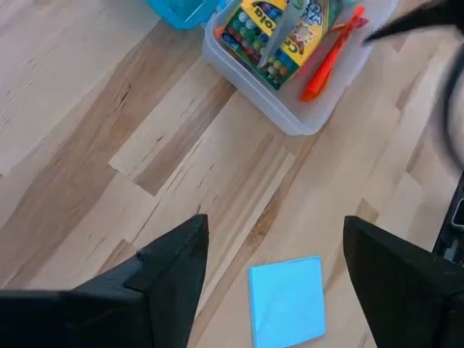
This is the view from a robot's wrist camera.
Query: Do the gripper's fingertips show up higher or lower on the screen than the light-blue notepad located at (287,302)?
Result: higher
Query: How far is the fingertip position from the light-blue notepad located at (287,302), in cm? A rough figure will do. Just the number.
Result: 21
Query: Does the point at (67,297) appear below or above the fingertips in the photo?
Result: below
